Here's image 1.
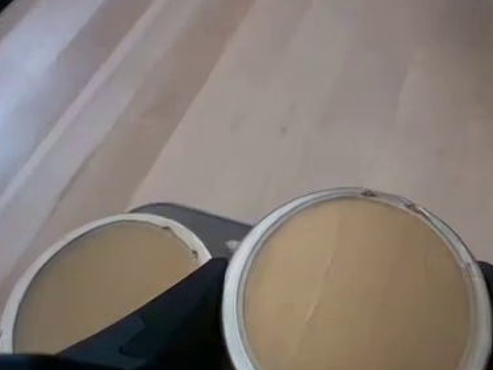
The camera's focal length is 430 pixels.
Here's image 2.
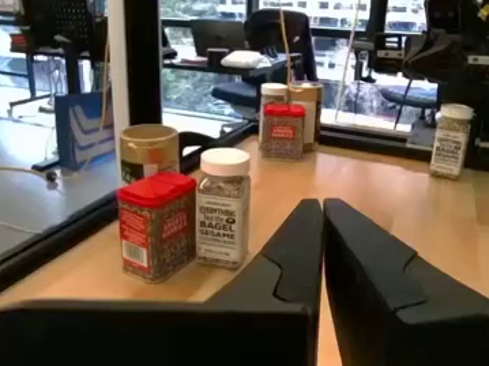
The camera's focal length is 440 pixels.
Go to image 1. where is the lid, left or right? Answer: right
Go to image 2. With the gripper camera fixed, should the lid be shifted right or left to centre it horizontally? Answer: right
